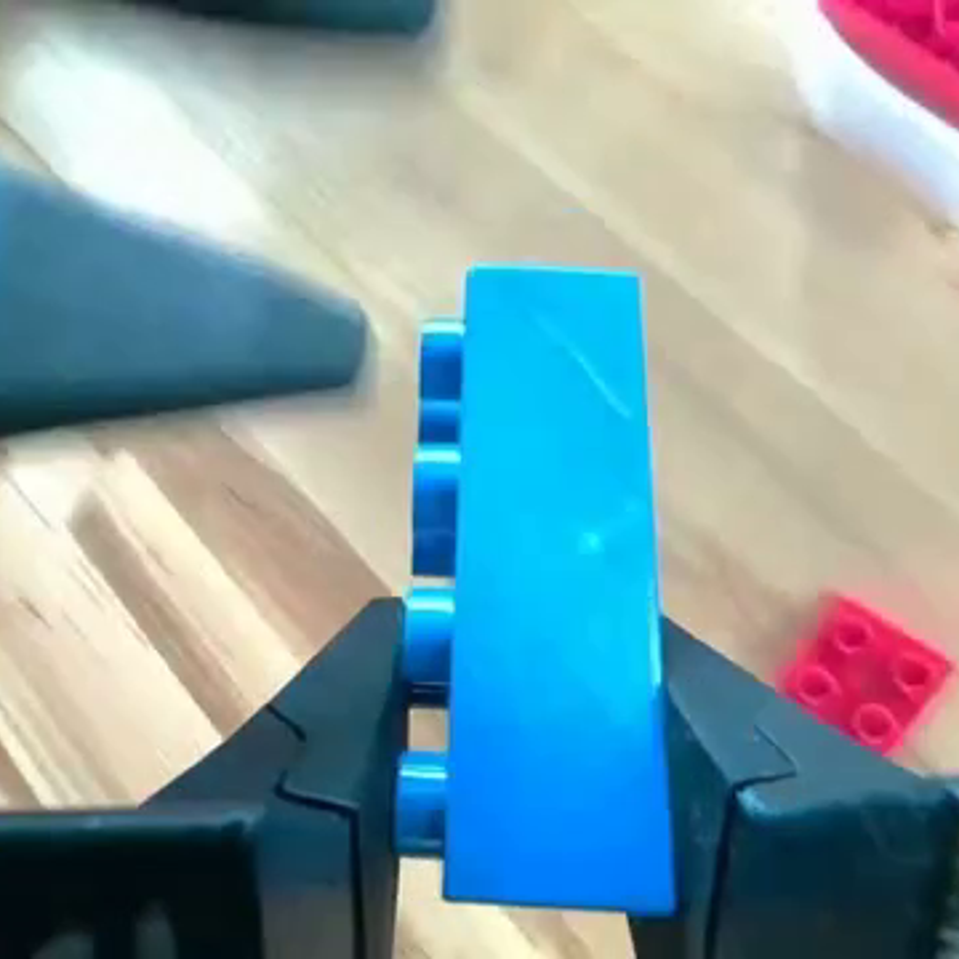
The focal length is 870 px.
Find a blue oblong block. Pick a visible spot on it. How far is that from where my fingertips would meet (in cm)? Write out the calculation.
Where the fingertips would meet: pixel (492, 631), depth ≈ 10.9 cm
Blue oblong block: pixel (552, 587), depth ≈ 8.2 cm
Forward = object depth - fingertip depth = 8.2 - 10.9 = -2.7 cm
Right of the fingertips ≈ 0.3 cm
Down from the fingertips ≈ -0.9 cm
Straight-line distance = √(forward² + right² + down²) = √((-2.7)² + 0.3² + (-0.9)²) = 2.9 cm
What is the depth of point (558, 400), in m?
0.090
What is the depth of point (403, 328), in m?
0.292
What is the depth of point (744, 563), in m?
0.247
